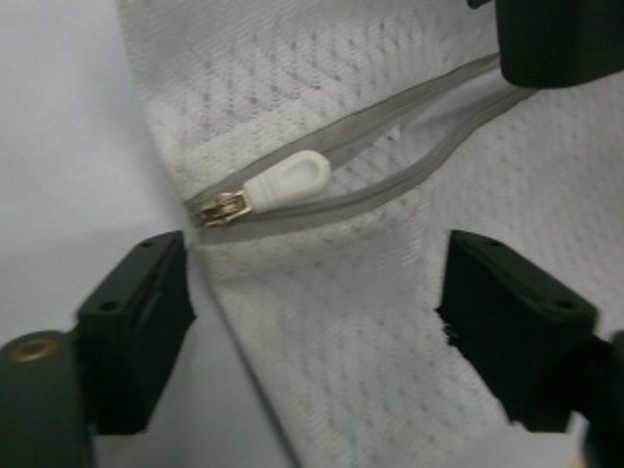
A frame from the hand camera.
- Point to a grey zip, then give the depth in cm.
- (406,176), 14.1 cm
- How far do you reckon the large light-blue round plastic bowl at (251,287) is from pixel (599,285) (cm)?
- No large light-blue round plastic bowl in view, so I can't say.
- What's the camera's distance to pixel (176,289) (cm)?
- 8.1 cm
